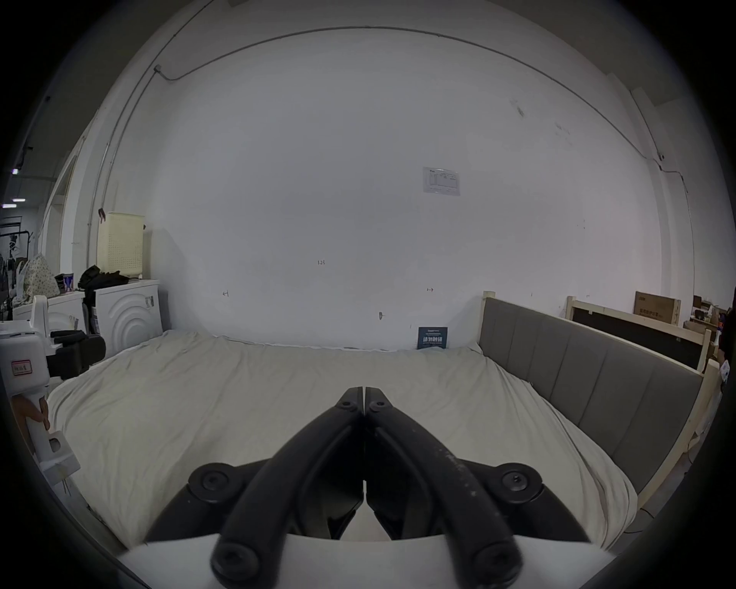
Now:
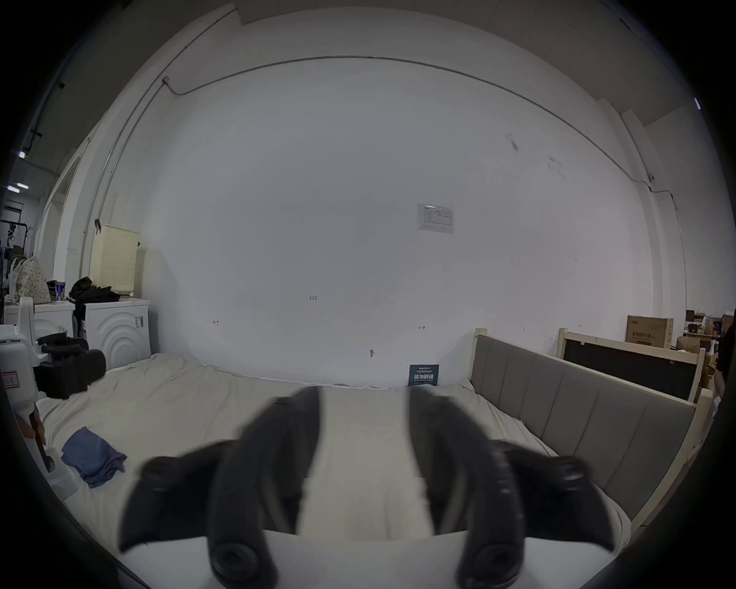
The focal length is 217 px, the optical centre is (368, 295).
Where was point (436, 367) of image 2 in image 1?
[445, 329]
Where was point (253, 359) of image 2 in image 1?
[264, 327]
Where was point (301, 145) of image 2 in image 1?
[302, 115]
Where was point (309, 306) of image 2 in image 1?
[318, 271]
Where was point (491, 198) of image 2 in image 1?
[497, 162]
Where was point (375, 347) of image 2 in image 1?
[383, 310]
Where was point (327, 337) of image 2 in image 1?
[336, 301]
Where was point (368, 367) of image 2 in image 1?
[378, 330]
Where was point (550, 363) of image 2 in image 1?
[557, 323]
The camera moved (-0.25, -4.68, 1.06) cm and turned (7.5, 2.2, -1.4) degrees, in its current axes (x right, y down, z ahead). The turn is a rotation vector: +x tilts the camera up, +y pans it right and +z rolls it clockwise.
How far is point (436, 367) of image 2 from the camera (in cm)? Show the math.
In image 1: (445, 329)
Lens distortion: small
Without the rotation = (445, 329) rotated by (-7.5, -2.2, 1.4) degrees = (437, 360)
Parallax in y = 360 - 367 = -7 px, too small to triangulate
Depth by eye: about 118.8 cm
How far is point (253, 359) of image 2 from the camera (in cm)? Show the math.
In image 1: (264, 327)
Lens distortion: too large to triangulate
Depth by eye: about 114.7 cm
